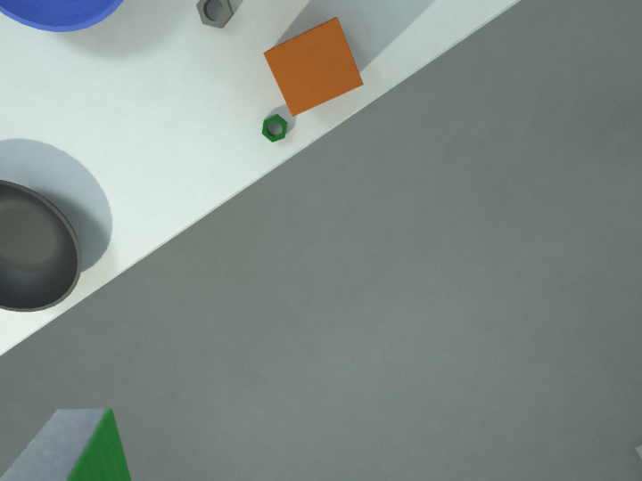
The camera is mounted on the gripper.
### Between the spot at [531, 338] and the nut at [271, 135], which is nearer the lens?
The nut at [271, 135]

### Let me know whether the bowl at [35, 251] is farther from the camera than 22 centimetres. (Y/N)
Y

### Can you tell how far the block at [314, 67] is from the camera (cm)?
28 centimetres

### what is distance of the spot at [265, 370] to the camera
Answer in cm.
139 centimetres

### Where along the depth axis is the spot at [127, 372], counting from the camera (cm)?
139 centimetres

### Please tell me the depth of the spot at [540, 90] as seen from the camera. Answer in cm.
107 centimetres

